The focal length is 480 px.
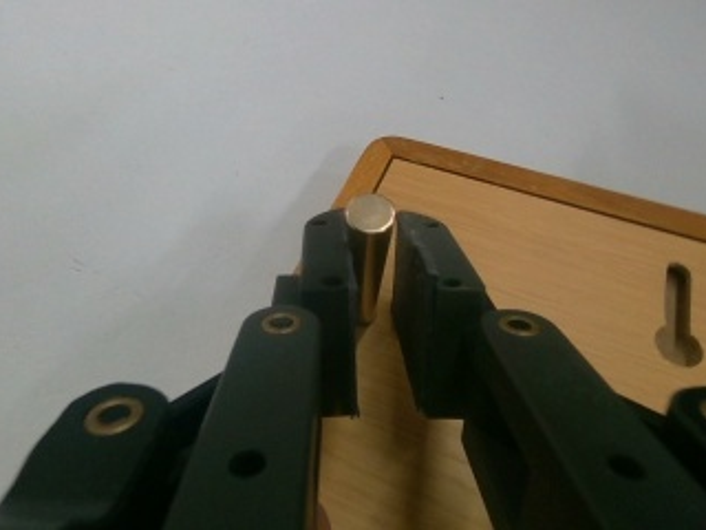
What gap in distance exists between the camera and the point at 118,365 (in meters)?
0.113

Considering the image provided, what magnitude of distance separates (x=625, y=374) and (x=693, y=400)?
5.2cm

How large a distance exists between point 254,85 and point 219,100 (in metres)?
0.015

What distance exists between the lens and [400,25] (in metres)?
0.206

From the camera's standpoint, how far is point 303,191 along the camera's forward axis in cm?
15.2

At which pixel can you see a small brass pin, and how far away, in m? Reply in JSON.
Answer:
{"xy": [369, 250], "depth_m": 0.094}

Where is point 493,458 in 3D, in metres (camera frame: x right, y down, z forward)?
(0.020, 0.028, 0.070)

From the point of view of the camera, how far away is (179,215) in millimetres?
135

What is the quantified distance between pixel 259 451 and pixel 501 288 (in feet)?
0.268

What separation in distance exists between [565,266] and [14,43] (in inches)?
6.81

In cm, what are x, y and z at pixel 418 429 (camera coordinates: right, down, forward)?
(1.3, 3.3, 9.5)

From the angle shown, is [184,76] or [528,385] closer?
[528,385]

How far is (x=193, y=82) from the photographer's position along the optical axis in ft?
0.518

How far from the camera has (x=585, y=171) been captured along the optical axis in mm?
198

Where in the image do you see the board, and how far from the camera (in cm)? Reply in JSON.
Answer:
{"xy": [579, 274], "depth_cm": 11.8}

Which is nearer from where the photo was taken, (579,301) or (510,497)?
(510,497)

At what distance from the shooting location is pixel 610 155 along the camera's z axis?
0.207 metres

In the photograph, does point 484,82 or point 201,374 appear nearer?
point 201,374

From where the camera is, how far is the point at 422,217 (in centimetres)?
10.1
